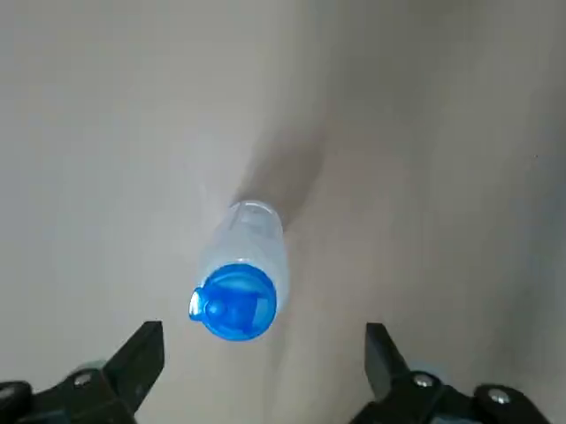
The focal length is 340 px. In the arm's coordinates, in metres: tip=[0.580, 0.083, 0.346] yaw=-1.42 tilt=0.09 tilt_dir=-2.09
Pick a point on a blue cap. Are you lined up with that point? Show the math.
Blue cap: at (234, 302)
Going straight down, the gripper lands at: (266, 212)
Offset right in the image ≈ -0.025 m
Offset up in the image ≈ -0.036 m
Image right, in the arm's axes = (cos(yaw), sin(yaw)) = (cos(-1.42), sin(-1.42)) = (0.150, -0.989)
Image up, in the arm's axes = (-sin(yaw), cos(yaw)) = (0.989, 0.150)
Move = offset right · image right + offset up · image up = -0.025 · (0.150, -0.989) + (-0.036) · (0.989, 0.150) = (-0.039, 0.019) m
Goal = tip + move = (0.580, 0.083) + (-0.039, 0.019) = (0.541, 0.102) m
Distance to move = √((-0.039)² + 0.019²) = 0.043 m
Lined up (within 0.02 m)? 0.043 ≥ 0.02, so no
